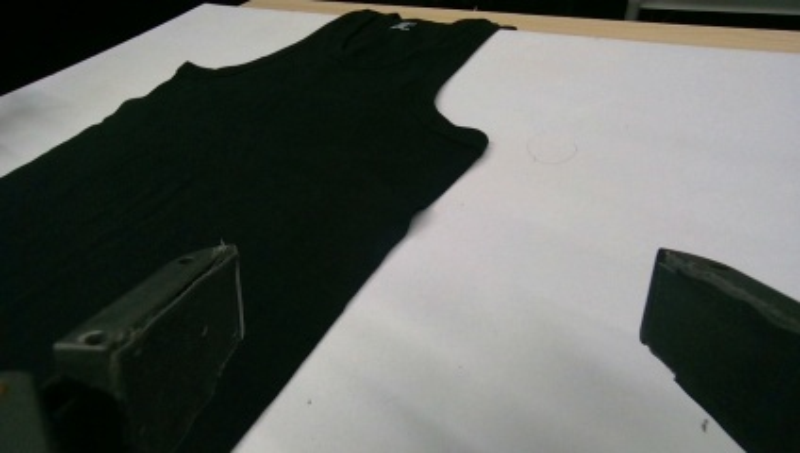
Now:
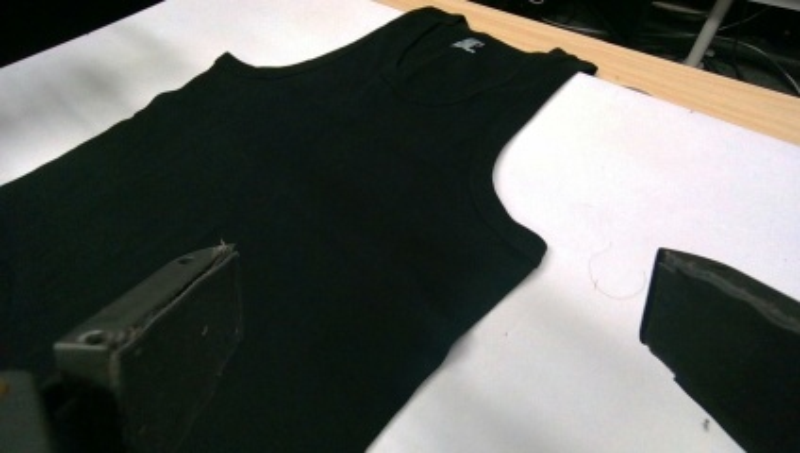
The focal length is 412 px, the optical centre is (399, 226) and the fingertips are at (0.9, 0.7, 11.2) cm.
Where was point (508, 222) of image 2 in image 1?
[453, 128]
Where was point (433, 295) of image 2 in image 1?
[392, 187]
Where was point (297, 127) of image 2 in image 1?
[256, 101]
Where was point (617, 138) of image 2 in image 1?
[538, 64]
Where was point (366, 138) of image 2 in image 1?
[321, 97]
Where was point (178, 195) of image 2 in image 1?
[150, 165]
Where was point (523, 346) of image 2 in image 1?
[478, 210]
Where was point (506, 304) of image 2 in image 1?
[459, 184]
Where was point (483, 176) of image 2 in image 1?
[427, 103]
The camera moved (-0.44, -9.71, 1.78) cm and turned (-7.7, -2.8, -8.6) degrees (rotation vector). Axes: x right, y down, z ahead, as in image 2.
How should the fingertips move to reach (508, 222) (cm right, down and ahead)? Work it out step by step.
Same point in image 1: (453, 128)
Lens distortion: small
Corrected for the turn = (453, 128) rotated by (7.7, 2.8, 8.6) degrees = (495, 78)
Parallax in y = 78 − 222 = -144 px
Pixels from centre = 78 − 226 = -148 px
Depth = (focal length × move down − pixels from centre × move ahead) ÷ parallax = (412 × (-9.71) − (-148) × 1.78) ÷ (-144) = (-4000.52 − (-263.44)) ÷ (-144) = -3737.08 ÷ (-144) = 26.0 cm
Right of the camera = (x − centre x) × depth ÷ focal length = (508 − 399) × 26.0 ÷ 412 = 6.9 cm
Down from the camera = (y − centre y) × depth ÷ focal length = (222 − 226) × 26.0 ÷ 412 = -0.3 cm
From the fingertips = (right, down, depth) − fingertips = (6.9, -0.3, 26.0) − (0.9, 0.7, 11.2) = (6.0, -1.0, 14.8) cm
Between the fingers? no
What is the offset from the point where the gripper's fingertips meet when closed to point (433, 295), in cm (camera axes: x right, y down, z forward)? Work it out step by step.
Same point in image 1: (392, 187)
Lens distortion: small
Corrected for the turn = (392, 187) rotated by (7.7, 2.8, 8.6) degrees = (422, 131)
Parallax in y = 131 − 295 = -164 px
Pixels from centre = 131 − 226 = -95 px
Depth = (focal length × move down − pixels from centre × move ahead) ÷ parallax = (412 × (-9.71) − (-95) × 1.78) ÷ (-164) = (-4000.52 − (-169.1)) ÷ (-164) = -3831.42 ÷ (-164) = 23.4 cm
Right of the camera = (x − centre x) × depth ÷ focal length = (433 − 399) × 23.4 ÷ 412 = 1.9 cm
Down from the camera = (y − centre y) × depth ÷ focal length = (295 − 226) × 23.4 ÷ 412 = 3.9 cm
From the fingertips = (right, down, depth) − fingertips = (1.9, 3.9, 23.4) − (0.9, 0.7, 11.2) = (1.0, 3.2, 12.2) cm
Between the fingers? no
